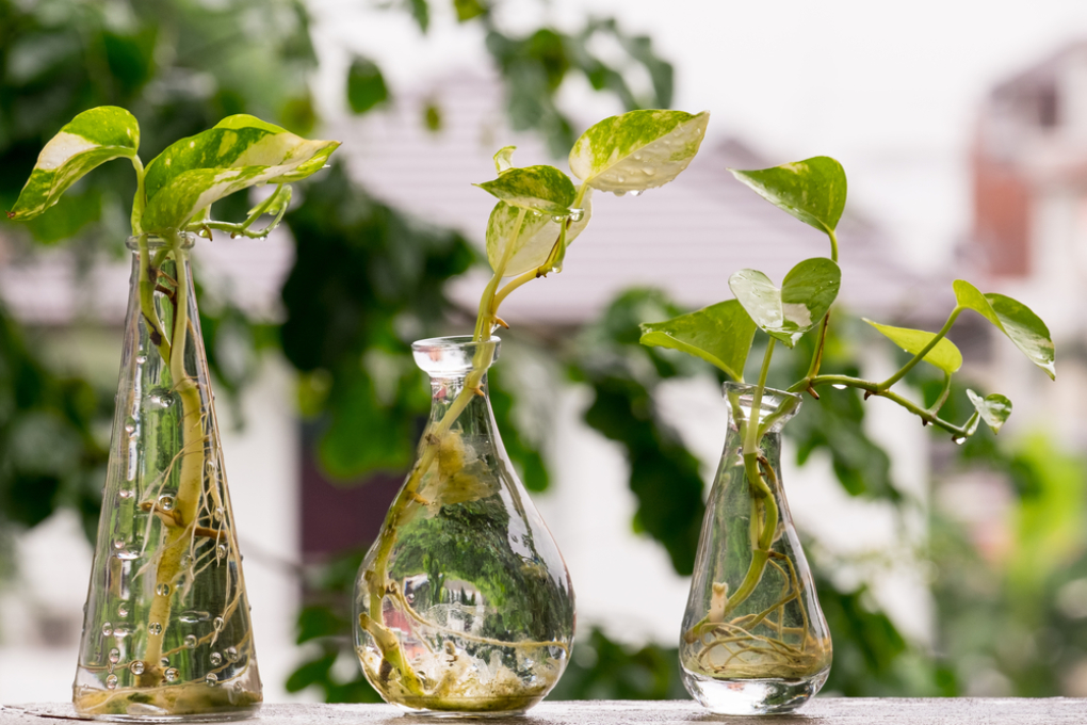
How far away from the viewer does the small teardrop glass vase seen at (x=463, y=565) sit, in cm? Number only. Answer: 55.2
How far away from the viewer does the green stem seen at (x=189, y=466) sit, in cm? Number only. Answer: 57.5
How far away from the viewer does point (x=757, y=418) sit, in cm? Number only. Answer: 58.9
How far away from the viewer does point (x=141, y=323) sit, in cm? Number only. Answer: 57.9
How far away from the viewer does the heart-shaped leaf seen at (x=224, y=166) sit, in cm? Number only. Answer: 57.6
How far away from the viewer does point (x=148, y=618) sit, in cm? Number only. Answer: 55.8
